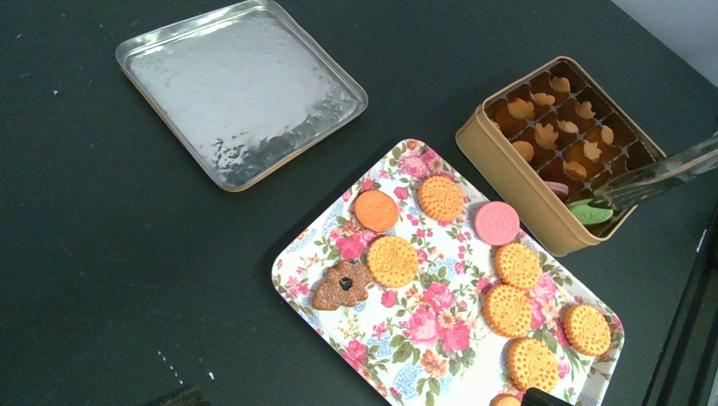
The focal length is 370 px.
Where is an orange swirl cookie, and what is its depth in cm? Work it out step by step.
Location: (392, 258)
Edges: (392, 236), (392, 287)
Apparent size = 287 - 236 = 51 px
Physical size ≈ 4.6 cm
Depth = focal length × physical size / apparent size = 370 × 4.6 / 51 = 33.4 cm
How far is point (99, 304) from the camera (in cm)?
27.0
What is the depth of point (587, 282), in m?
0.391
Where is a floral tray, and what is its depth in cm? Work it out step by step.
Location: (415, 338)
Edges: (336, 200), (506, 370)
Apparent size = √((506 - 336)² + (370 - 200)²) = 240 px
Physical size ≈ 21.5 cm
Depth = focal length × physical size / apparent size = 370 × 21.5 / 240 = 33.1 cm
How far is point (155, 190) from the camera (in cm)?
31.2
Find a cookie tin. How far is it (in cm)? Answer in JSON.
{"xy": [247, 90], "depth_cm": 37.3}
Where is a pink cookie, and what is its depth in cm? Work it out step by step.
Location: (497, 217)
Edges: (474, 223), (519, 223)
Apparent size = 519 - 474 = 45 px
Physical size ≈ 4.7 cm
Depth = focal length × physical size / apparent size = 370 × 4.7 / 45 = 38.6 cm
